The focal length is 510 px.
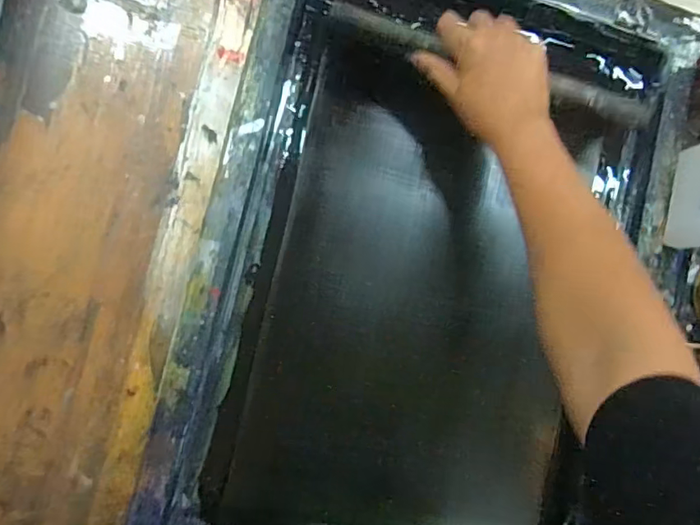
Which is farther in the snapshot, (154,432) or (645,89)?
(645,89)

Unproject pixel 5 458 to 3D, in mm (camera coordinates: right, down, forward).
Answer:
(-341, 199, 540)

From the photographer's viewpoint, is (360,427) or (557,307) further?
(360,427)

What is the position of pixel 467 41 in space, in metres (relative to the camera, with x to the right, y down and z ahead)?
(0.107, -0.194, 0.466)

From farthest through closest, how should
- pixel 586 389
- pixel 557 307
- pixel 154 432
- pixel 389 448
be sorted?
pixel 389 448
pixel 154 432
pixel 557 307
pixel 586 389

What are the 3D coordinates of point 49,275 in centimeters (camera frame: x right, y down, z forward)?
(-29.7, 1.7, 55.5)

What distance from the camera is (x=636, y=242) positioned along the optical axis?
0.514m

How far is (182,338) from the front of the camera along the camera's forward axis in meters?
0.469

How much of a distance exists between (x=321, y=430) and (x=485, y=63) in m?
0.381

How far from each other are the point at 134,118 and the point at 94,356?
0.245 m

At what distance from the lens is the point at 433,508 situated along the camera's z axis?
1.646 ft

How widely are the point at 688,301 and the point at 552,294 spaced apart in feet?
1.021

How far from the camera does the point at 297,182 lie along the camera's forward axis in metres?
0.538

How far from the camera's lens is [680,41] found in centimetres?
54.3

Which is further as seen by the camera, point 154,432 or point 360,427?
point 360,427

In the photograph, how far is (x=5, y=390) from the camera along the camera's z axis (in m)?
0.540

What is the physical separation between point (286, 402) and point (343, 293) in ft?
0.409

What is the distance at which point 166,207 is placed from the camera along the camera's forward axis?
56.3 cm

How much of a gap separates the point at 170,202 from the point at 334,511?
0.357 m

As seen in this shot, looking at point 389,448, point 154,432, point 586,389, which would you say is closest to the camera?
point 586,389

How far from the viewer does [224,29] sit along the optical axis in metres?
0.574

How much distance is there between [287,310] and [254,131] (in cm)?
17.2

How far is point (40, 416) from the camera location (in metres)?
0.541
